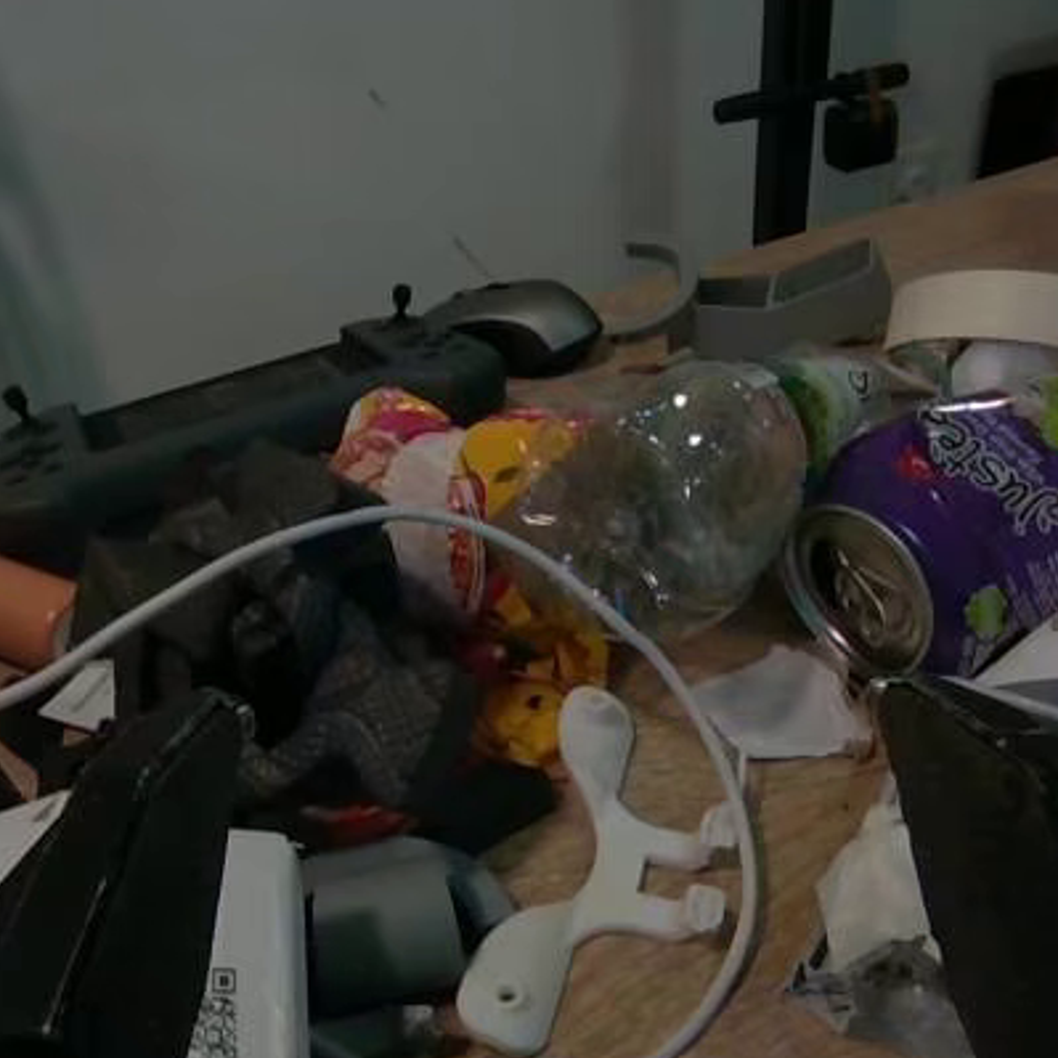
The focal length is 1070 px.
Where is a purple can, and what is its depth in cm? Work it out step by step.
Location: (966, 518)
Edge pixels: (907, 413), (1055, 610)
Size in pixels = sqrt((1055 - 907)^2 + (610 - 413)^2) = 246 px
Physical size: about 6.0 cm
Depth = focal length * physical size / size in pixels = 1070 * 6.0 / 246 = 26.1 cm
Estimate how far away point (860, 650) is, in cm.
27.4
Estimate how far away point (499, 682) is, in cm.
29.3
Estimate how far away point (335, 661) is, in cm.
23.4
